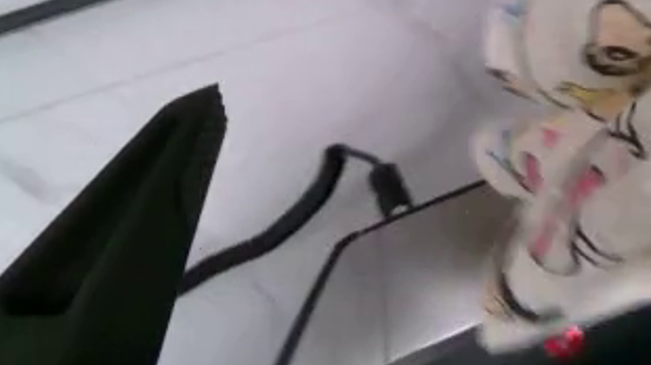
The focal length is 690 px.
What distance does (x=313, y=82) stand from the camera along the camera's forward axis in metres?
0.769

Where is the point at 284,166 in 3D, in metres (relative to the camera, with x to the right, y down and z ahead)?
(-0.041, -0.017, 0.754)

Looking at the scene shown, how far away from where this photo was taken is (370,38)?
77.3cm

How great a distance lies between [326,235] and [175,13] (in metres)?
0.310

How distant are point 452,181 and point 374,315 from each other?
296mm

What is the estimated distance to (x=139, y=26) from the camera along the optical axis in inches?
31.41

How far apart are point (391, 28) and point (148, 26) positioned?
0.905 feet

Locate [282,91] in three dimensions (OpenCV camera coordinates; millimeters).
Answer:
(-46, -102, 770)

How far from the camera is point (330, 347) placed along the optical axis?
0.474m

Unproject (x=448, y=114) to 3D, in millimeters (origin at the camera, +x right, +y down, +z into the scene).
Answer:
(138, -76, 751)

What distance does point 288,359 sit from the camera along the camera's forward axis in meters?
0.484

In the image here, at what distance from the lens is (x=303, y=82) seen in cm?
77.0

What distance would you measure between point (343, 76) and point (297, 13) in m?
0.094

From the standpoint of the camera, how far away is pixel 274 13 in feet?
2.587

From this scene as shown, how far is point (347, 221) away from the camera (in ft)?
2.412

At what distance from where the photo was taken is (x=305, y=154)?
0.755m

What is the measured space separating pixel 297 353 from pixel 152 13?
478 millimetres

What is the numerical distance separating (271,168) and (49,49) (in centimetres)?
28.6
